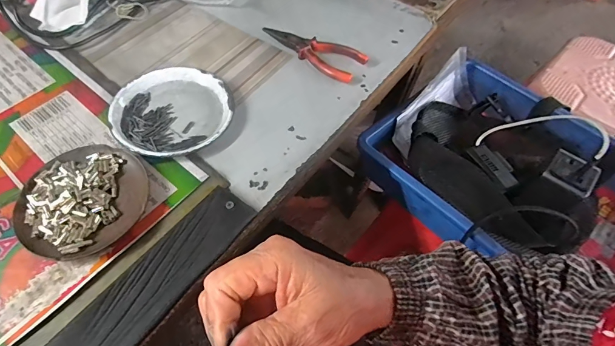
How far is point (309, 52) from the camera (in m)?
0.471
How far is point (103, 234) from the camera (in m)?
0.325
